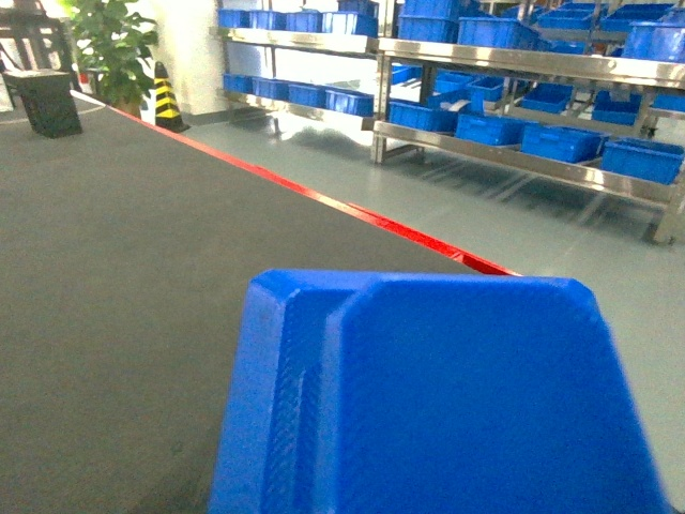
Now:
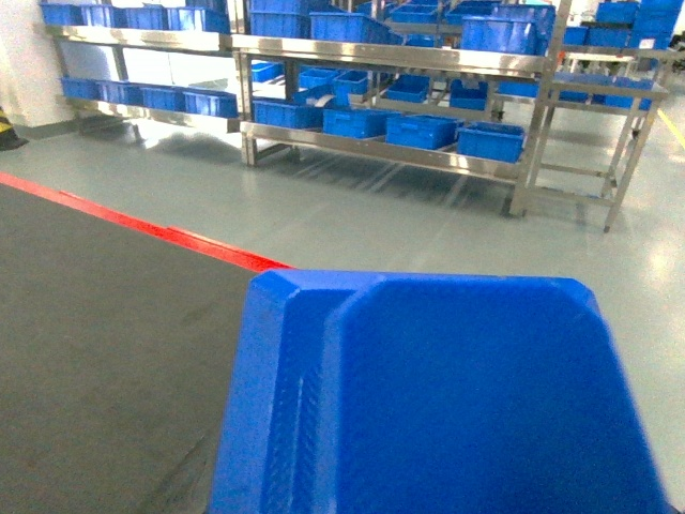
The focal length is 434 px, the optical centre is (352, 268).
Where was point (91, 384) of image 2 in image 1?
hidden
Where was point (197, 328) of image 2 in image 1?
hidden
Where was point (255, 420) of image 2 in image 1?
on the gripper
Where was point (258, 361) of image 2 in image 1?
on the gripper
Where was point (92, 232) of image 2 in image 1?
[291, 204]
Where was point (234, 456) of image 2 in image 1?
on the gripper
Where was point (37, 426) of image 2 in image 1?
hidden
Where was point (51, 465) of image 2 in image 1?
hidden
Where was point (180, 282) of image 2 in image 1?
[372, 253]
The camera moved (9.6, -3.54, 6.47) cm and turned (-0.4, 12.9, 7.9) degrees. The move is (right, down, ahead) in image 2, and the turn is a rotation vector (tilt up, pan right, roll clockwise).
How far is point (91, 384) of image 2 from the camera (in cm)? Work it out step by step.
Same point in image 1: hidden, so can't triangulate
Estimated depth ≈ 36.7 cm
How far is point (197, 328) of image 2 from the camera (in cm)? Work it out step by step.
Same point in image 1: hidden, so can't triangulate
Estimated depth ≈ 43.9 cm
